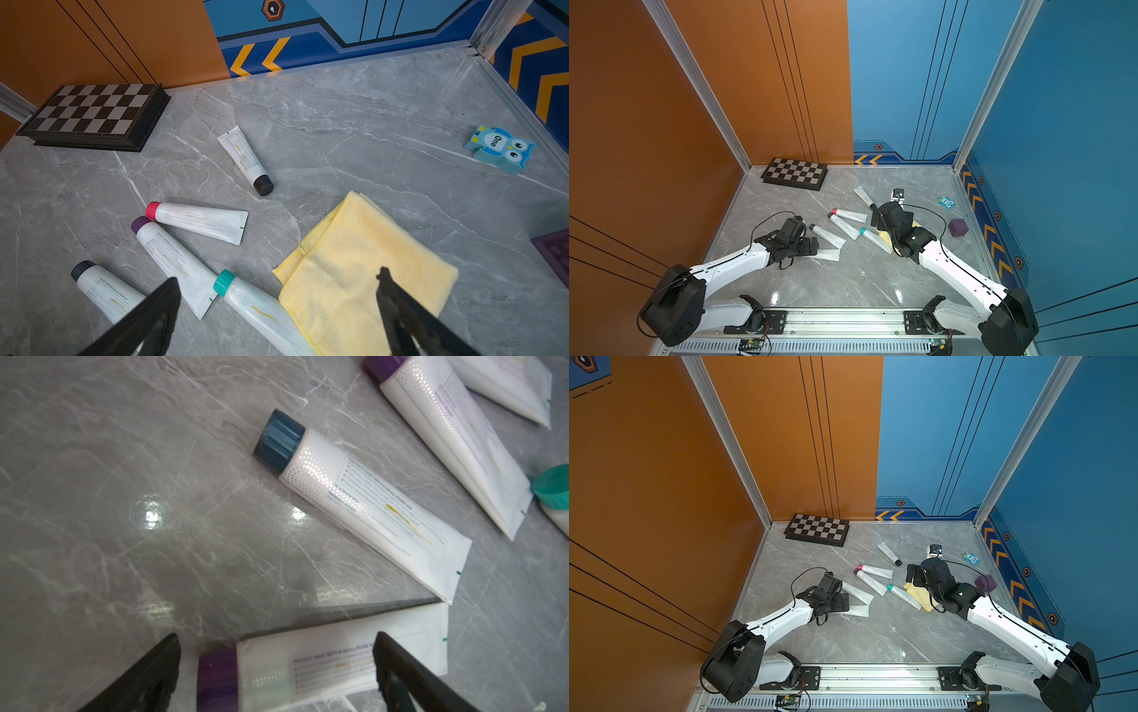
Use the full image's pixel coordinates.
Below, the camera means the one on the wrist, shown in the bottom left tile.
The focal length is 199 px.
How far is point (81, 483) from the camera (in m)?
0.11
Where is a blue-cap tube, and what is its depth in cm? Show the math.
Location: (354, 503)
Edges: (346, 529), (382, 479)
Span in the image = sqrt((382 - 346)^2 + (529 - 479)^2) = 62 px
Real span: about 3.4 cm
Distance = focal length * real span / span in the image = 199 * 3.4 / 62 = 10.9 cm
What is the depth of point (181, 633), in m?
0.11
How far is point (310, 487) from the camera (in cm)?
10.5
